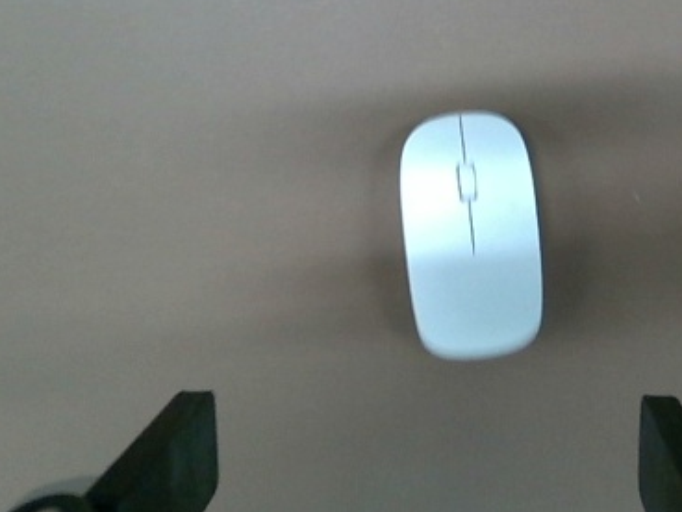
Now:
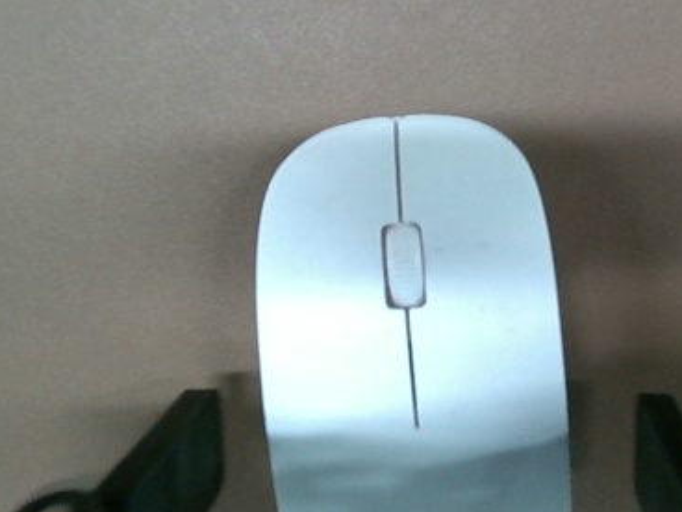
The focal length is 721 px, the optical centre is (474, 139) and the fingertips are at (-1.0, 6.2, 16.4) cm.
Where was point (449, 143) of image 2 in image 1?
[485, 127]
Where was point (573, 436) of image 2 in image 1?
[542, 265]
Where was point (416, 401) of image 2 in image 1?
[474, 243]
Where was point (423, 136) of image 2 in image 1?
[473, 123]
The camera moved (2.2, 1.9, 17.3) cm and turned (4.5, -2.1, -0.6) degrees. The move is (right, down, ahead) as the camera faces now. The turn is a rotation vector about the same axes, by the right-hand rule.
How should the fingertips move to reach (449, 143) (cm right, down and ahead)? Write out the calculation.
Match in image 1: (485, 127)
Lens distortion: small
Without the rotation = (485, 127) rotated by (-4.5, 2.1, 0.6) degrees = (511, 184)
Shift in x = 511 - 449 = 62 px
Pixels from centre = 511 - 474 = 37 px
Depth = (focal length * move right - pixels from centre * move ahead) / shift = (721 * 2.2 - 37 * 17.3) / 62 = (1586.2 - 640.1) / 62 = 946.1 / 62 = 15.3 cm
Right of the camera = (x - centre x) * depth / focal length = (449 - 474) * 15.3 / 721 = -0.5 cm
Down from the camera = (y - centre y) * depth / focal length = (143 - 139) * 15.3 / 721 = 0.1 cm
From the fingertips = (right, down, depth) - fingertips = (-0.5, 0.1, 15.3) - (-1.0, 6.2, 16.4) = (0.5, -6.1, -1.1) cm
Between the fingers? no
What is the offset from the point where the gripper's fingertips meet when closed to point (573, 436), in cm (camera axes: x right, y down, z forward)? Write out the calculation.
Match in image 1: (542, 265)
Lens distortion: small
Without the rotation = (542, 265) rotated by (-4.5, 2.1, 0.6) degrees = (569, 326)
Shift in y = 326 - 436 = -110 px
Pixels from centre = 326 - 139 = 187 px
Depth = (focal length * move down - pixels from centre * move ahead) / shift = (721 * 1.9 - 187 * 17.3) / (-110) = (1369.9 - 3235.1) / (-110) = -1865.2 / (-110) = 17.0 cm
Right of the camera = (x - centre x) * depth / focal length = (573 - 474) * 17.0 / 721 = 2.3 cm
Down from the camera = (y - centre y) * depth / focal length = (436 - 139) * 17.0 / 721 = 7.0 cm
From the fingertips = (right, down, depth) - fingertips = (2.3, 7.0, 17.0) - (-1.0, 6.2, 16.4) = (3.3, 0.8, 0.6) cm
Between the fingers? maybe
